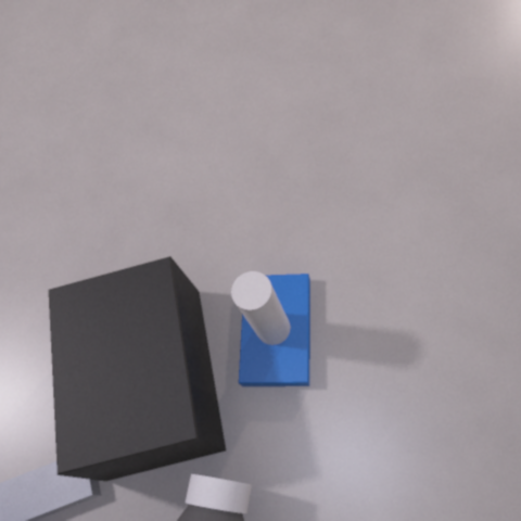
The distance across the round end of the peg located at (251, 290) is 19 millimeters.
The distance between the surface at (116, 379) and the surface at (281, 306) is 89 millimeters.
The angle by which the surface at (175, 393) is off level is 0 deg.
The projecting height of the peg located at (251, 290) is 61 millimeters.
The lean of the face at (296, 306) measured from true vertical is 90 deg.
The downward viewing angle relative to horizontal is 64 deg.
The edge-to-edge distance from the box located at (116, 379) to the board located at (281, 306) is 15 millimeters.
